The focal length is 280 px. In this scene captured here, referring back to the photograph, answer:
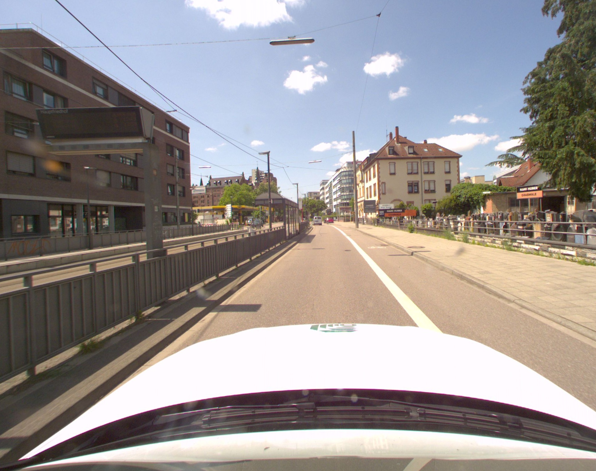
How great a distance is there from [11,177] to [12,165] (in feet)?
3.21

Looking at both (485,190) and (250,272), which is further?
(485,190)

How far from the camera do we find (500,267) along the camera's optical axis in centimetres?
684

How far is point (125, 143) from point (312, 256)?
758 cm

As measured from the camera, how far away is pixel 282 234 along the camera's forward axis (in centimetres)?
1642

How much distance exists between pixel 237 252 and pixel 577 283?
803 centimetres

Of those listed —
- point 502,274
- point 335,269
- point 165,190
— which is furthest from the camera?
point 165,190

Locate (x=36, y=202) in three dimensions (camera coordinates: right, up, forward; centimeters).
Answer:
(-2076, 271, 2530)

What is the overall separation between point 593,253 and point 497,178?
65361mm

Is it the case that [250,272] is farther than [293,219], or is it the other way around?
[293,219]

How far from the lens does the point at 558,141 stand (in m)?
9.32

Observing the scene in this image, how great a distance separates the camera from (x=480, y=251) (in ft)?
30.6

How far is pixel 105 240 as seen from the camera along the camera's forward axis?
19.1m

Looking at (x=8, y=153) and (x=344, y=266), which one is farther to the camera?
(x=8, y=153)

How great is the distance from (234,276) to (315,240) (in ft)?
37.9

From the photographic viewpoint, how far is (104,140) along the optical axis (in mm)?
4960

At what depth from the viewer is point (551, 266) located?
20.7 ft

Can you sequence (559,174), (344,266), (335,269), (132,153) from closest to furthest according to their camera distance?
(132,153) < (335,269) < (344,266) < (559,174)

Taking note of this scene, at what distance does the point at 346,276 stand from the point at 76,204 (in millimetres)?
31437

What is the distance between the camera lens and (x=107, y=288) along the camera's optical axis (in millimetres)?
3884

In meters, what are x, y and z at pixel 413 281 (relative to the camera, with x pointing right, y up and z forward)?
(2.70, -1.05, 6.36)

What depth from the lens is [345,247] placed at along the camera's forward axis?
14.2 meters

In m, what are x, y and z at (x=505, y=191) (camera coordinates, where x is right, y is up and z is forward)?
(22.70, 4.65, 28.28)
